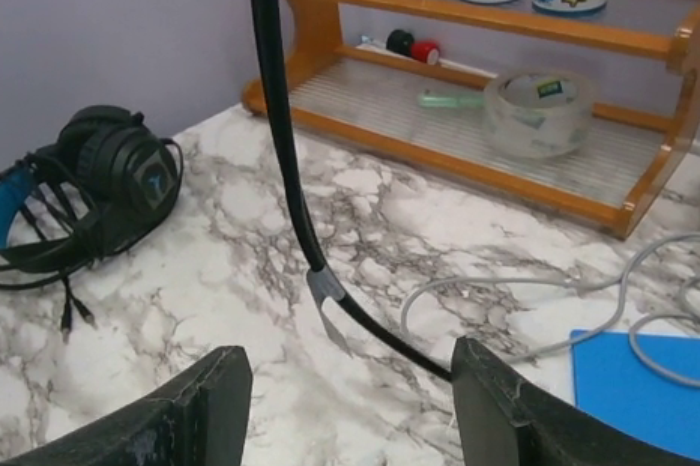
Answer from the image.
Operator: In this image, is the tape roll located at (535, 110) narrower than 15 cm? Answer yes or no.
Robot: Yes
Operator: Kindly provide the distance between the tape roll located at (535, 110) and the black headphones located at (125, 173). Answer in cm.
Robot: 39.9
Operator: Work out whether the wooden rack located at (352, 92) or the black headphones located at (125, 173) is the more distant one.
Robot: wooden rack
